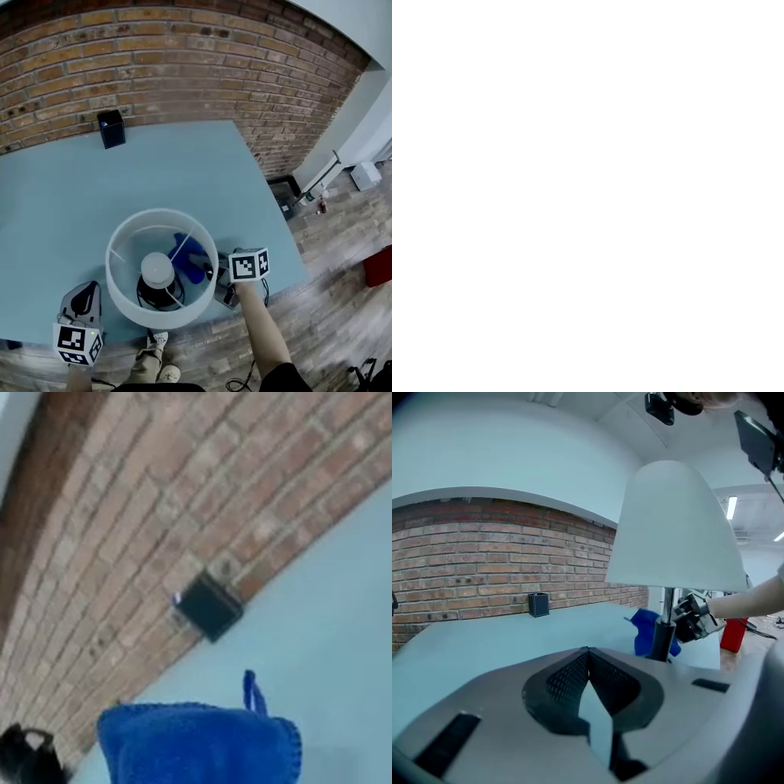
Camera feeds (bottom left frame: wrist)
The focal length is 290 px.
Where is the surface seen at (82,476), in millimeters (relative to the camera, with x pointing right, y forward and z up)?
(-268, 708, 288)

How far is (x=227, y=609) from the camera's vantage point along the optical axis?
0.602 metres

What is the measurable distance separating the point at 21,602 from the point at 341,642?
979 millimetres

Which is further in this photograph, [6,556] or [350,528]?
[6,556]

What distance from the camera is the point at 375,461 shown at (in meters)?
0.544

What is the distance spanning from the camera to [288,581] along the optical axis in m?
0.566

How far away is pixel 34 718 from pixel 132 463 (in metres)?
1.190

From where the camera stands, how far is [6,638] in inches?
39.46

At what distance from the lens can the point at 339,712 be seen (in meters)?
0.194

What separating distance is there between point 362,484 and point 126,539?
0.532 m

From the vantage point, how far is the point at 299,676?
0.908ft

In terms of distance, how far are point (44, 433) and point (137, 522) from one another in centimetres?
34.1

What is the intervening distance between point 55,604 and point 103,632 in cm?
18.6

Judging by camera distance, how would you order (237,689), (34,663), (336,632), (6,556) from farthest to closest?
(34,663) → (6,556) → (237,689) → (336,632)

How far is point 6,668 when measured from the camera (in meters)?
1.080

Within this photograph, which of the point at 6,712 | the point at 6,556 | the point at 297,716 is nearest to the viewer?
the point at 297,716

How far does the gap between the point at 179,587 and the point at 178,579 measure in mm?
20

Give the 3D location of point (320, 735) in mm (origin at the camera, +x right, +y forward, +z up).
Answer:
(96, 188, -102)

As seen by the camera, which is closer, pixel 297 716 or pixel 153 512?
pixel 297 716

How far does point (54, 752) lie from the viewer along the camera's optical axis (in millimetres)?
826

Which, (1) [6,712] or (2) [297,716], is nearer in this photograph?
(2) [297,716]

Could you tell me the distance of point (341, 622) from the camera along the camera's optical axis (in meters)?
0.297

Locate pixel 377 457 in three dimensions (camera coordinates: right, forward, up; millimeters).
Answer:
(347, 540, 270)
